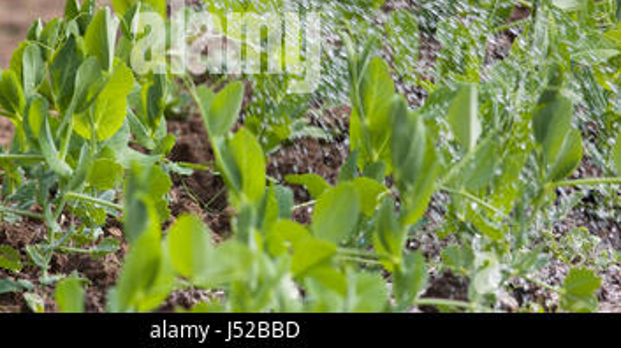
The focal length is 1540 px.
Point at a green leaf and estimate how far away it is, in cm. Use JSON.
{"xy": [558, 137], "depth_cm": 89.9}
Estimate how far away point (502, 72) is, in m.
1.01
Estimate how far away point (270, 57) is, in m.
1.07
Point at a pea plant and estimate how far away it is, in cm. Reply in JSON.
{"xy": [46, 137], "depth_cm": 92.6}
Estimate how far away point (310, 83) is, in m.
1.08
